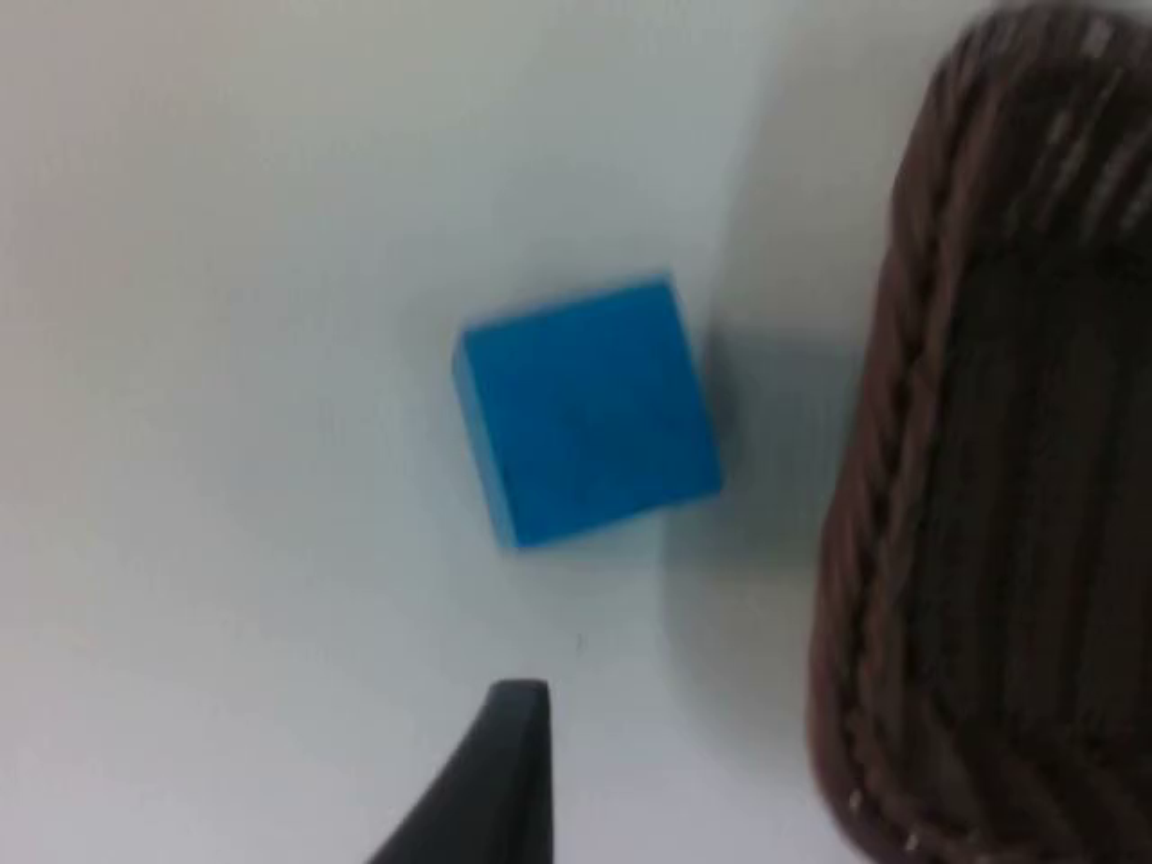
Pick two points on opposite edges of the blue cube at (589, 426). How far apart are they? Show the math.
Physical size: about 5.0 cm
Opposite edges: (556, 302), (615, 521)
Size in pixels = sqrt((615 - 556)^2 + (521 - 302)^2) = 227 px
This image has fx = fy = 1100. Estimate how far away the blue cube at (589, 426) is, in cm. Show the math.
Depth = focal length * physical size / size in pixels = 1100 * 5.0 / 227 = 24.2 cm
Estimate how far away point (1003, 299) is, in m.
0.300
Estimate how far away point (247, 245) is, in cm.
28.2
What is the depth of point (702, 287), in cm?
30.1
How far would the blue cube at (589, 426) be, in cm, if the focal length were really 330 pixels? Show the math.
Depth = focal length * physical size / size in pixels = 330 * 5.0 / 227 = 7.3 cm
